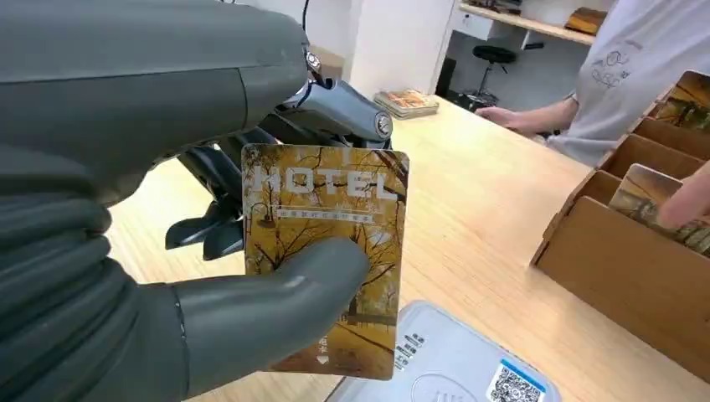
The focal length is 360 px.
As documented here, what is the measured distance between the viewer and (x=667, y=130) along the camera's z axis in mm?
252

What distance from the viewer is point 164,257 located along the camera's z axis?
21.2cm

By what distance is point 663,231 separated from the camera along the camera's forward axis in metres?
0.197

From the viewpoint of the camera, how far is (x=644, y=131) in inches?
10.32

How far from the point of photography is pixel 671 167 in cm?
24.5

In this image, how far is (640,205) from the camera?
0.198 meters
